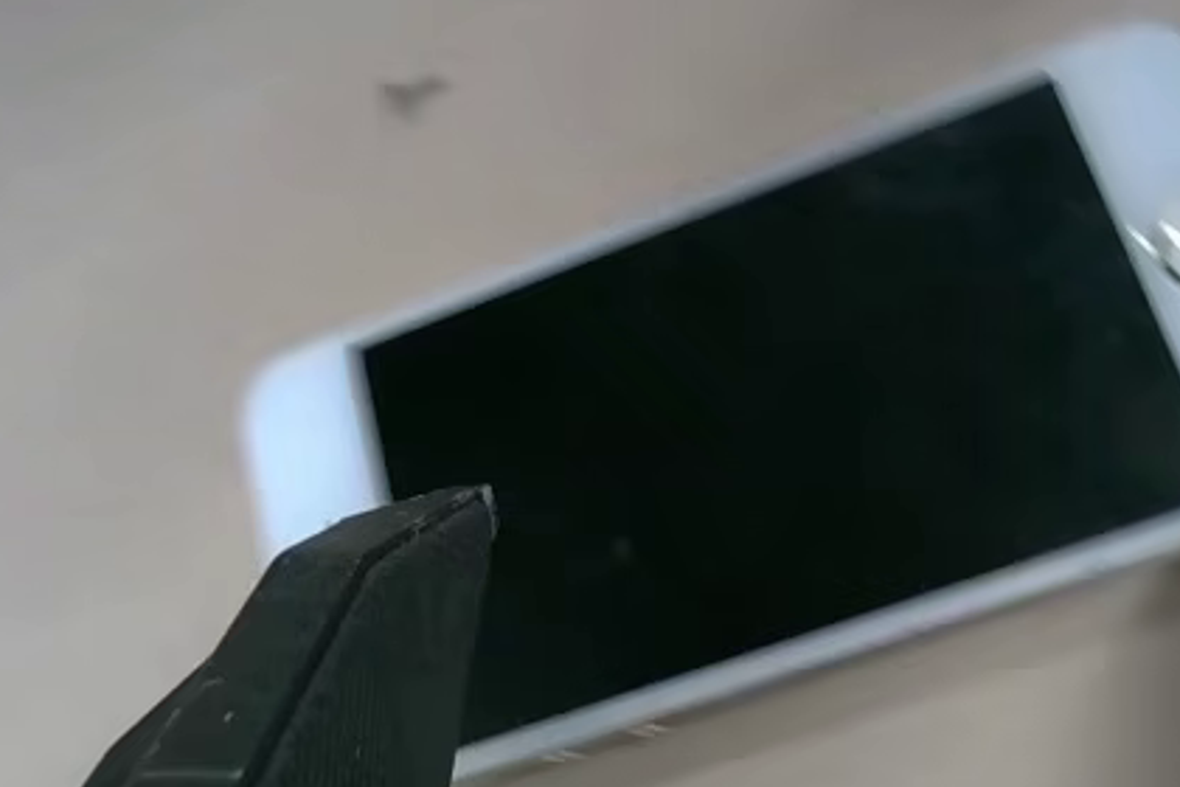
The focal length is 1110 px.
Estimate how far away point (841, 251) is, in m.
0.118
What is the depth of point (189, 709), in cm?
6.3
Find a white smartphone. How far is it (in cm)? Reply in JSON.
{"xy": [965, 361], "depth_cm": 11.3}
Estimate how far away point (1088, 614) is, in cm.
10.9
